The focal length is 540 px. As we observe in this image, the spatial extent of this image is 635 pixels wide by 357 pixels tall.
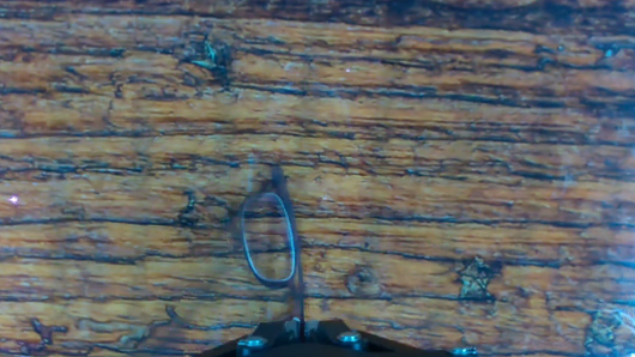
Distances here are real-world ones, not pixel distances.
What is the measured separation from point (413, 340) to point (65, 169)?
7.97 inches

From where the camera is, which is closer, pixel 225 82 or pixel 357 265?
pixel 225 82

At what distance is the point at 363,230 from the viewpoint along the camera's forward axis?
0.921 feet

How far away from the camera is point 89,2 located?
0.255 meters

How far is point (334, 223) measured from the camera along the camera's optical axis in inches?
11.01

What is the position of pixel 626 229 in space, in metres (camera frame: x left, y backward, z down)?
(-0.160, -0.284, 0.026)

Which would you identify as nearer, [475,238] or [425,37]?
[425,37]

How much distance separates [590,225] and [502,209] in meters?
0.047

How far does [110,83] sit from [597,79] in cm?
23.6

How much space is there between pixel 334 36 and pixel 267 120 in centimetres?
5.2

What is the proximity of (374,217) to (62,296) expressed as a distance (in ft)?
0.556

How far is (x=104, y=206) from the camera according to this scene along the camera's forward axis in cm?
27.5

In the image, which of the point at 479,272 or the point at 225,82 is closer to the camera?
the point at 225,82

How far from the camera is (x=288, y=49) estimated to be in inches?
10.31

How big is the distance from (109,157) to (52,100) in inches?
1.50

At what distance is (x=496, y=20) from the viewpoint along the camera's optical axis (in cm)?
26.1

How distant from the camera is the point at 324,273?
0.935 feet

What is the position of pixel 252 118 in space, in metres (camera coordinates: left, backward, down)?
(0.032, -0.268, -0.030)

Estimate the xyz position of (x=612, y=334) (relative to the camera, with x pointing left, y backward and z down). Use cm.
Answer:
(-16.0, -29.5, 8.5)

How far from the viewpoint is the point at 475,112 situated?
270 millimetres

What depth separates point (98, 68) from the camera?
26.1 centimetres
